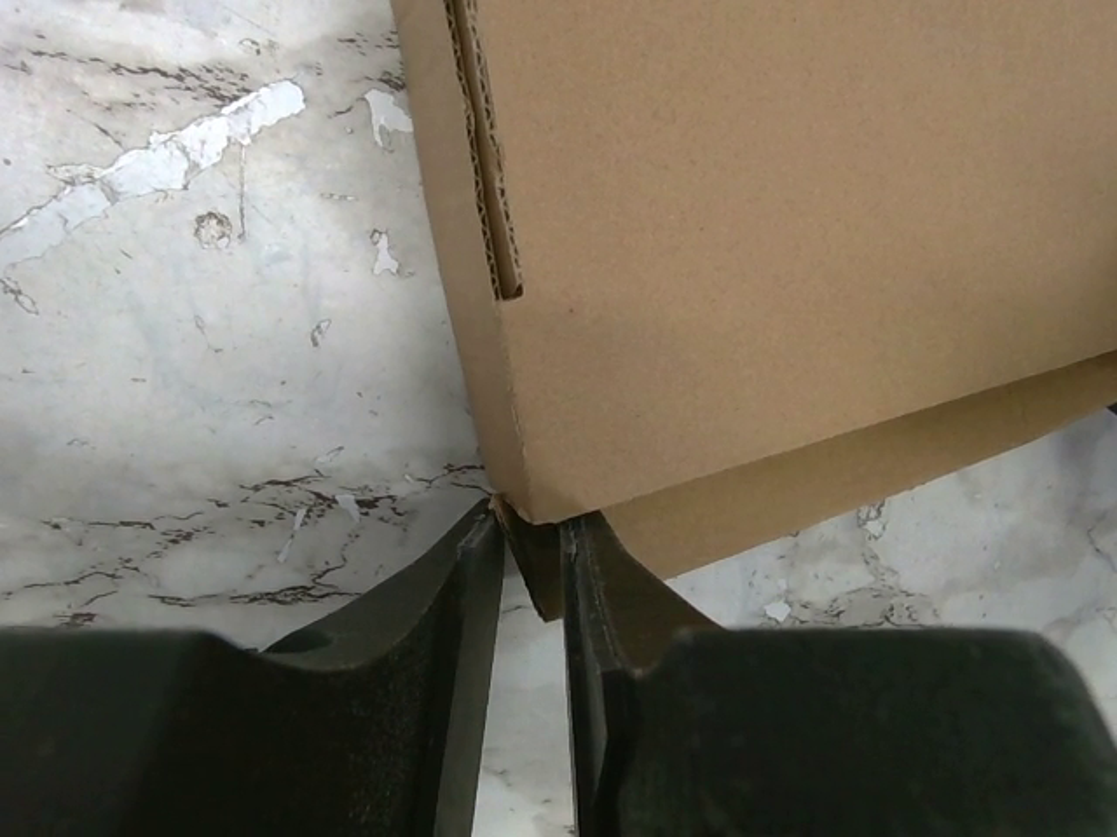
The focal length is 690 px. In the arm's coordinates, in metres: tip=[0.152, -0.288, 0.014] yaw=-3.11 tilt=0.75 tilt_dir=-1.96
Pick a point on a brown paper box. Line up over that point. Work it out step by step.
Brown paper box: pixel (765, 248)
Going straight down, the gripper lands at: (531, 512)
Gap right in the picture ≈ 0.040 m
Gap up in the picture ≈ 0.056 m
Picture right, in the arm's axes = (cos(yaw), sin(yaw)) = (cos(-3.11), sin(-3.11)) = (-1.000, -0.032)
Picture up, in the arm's axes = (-sin(yaw), cos(yaw)) = (0.032, -1.000)
Move = gap right × picture right + gap up × picture up = 0.040 × (-1.000, -0.032) + 0.056 × (0.032, -1.000) = (-0.038, -0.057) m
Goal = tip + move = (0.152, -0.288) + (-0.038, -0.057) = (0.114, -0.345) m
Distance to move = √((-0.038)² + (-0.057)²) = 0.069 m
Lined up before the move (within 0.02 m)? 0.069 ≥ 0.02, so no
